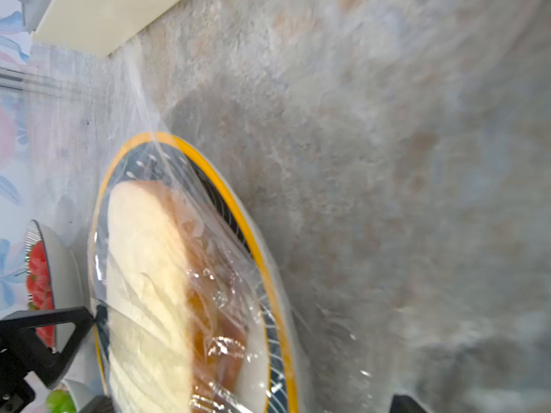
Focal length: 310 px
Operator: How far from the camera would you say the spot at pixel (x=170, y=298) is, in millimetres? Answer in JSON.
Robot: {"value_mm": 137}
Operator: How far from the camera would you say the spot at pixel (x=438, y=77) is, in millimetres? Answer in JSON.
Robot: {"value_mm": 98}
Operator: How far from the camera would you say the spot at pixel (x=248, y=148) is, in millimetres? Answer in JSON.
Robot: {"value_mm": 155}
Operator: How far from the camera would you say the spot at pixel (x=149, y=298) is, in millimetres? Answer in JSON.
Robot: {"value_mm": 148}
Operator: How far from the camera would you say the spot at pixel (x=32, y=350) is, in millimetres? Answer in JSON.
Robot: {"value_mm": 226}
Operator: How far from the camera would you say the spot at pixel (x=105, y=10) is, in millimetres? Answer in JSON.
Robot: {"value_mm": 205}
